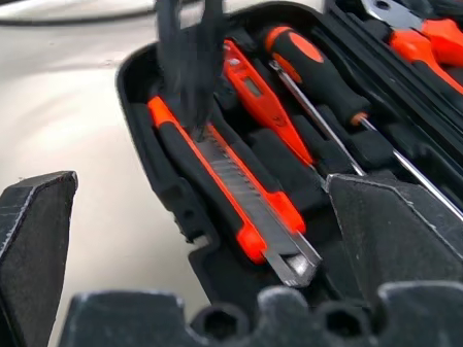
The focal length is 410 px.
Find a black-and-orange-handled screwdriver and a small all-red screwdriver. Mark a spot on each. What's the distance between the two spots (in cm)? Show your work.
Black-and-orange-handled screwdriver: pixel (315, 74), depth ≈ 23.7 cm
Small all-red screwdriver: pixel (266, 103), depth ≈ 23.0 cm
Offset across the image ≈ 3.5 cm
Depth offset = 23.7 − 23.0 = 0.7 cm
Total distance = √(offset across the image² + depth offset²) = √(3.5² + 0.7²) = 3.6 cm
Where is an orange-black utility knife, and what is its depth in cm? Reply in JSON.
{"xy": [231, 186], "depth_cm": 19.8}
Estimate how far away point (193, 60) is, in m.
0.187
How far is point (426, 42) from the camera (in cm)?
23.4
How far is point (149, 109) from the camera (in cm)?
23.8
